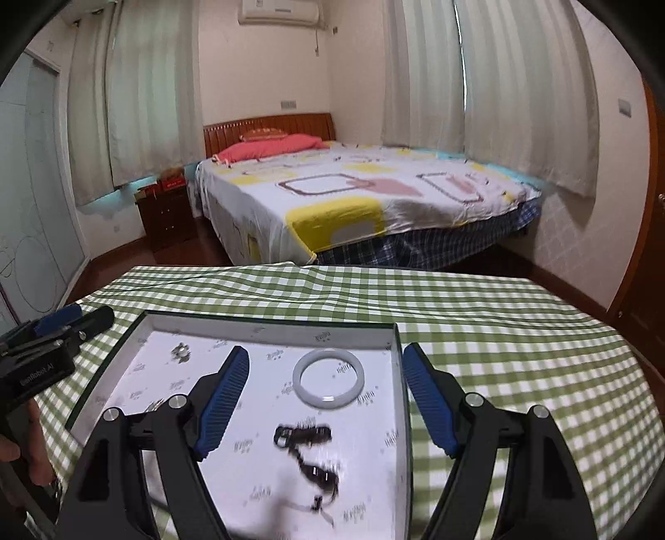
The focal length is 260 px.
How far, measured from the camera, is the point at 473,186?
0.849 meters

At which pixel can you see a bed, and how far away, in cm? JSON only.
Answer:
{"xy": [353, 195], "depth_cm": 54.8}

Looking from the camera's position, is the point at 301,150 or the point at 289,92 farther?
the point at 289,92

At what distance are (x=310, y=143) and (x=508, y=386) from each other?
2178mm

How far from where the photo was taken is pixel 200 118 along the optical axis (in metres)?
1.681

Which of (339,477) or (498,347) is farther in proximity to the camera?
(498,347)

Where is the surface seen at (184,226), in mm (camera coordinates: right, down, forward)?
(-1167, -492, 1870)

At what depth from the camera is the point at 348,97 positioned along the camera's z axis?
2.038 meters

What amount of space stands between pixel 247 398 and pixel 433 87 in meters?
1.918

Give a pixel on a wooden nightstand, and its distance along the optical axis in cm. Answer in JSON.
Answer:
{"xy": [166, 212], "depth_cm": 172.7}

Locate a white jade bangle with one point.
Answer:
(328, 380)

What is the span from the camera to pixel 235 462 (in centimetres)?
16.7

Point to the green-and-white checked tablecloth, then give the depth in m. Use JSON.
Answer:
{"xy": [520, 332], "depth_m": 0.260}

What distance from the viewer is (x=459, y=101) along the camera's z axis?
113.7 centimetres

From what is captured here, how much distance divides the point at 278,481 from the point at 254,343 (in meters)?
0.162

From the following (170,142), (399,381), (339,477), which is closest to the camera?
(339,477)

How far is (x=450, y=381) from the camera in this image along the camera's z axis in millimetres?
75

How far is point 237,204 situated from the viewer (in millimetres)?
715

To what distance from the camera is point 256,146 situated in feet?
5.873

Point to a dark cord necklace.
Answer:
(318, 475)

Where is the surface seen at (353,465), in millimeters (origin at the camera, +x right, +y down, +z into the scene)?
(23, 144, 165)

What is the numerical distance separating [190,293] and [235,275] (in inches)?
3.36
